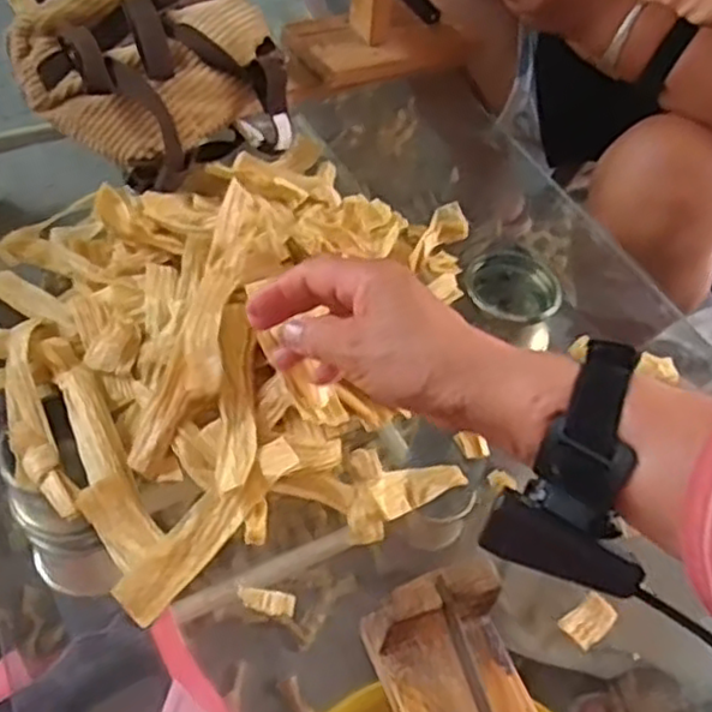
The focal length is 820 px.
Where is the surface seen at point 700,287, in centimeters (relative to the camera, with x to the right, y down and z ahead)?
(33.1, -6.7, 80.0)

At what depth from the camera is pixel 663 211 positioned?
28.91 inches

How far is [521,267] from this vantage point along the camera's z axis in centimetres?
63.5

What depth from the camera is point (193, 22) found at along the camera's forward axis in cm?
63.1

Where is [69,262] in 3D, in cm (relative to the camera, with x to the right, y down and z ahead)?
(-19.5, -6.4, 54.3)

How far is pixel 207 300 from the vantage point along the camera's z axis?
1.660ft

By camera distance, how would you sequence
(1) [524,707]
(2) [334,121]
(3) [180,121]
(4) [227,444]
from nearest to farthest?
(1) [524,707], (4) [227,444], (3) [180,121], (2) [334,121]

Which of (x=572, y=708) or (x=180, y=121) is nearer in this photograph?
(x=180, y=121)

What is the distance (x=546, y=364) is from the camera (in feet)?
1.186

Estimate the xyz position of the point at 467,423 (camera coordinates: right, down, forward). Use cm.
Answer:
(5.0, 3.0, 37.3)

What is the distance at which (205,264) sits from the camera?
1.750ft

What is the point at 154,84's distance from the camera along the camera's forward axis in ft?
1.965

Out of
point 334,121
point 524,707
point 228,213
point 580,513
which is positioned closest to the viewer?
point 580,513

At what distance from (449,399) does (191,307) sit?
0.208 m

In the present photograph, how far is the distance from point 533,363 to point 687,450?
0.231 ft

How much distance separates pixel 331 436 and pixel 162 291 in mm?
146

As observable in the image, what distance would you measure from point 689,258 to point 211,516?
0.529 meters

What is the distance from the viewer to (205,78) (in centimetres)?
61.5

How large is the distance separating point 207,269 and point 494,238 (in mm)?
842

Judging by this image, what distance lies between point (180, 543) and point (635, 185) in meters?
0.512

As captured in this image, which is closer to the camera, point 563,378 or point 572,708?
point 563,378

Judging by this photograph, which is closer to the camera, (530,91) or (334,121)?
(530,91)

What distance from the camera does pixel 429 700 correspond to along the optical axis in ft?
1.313
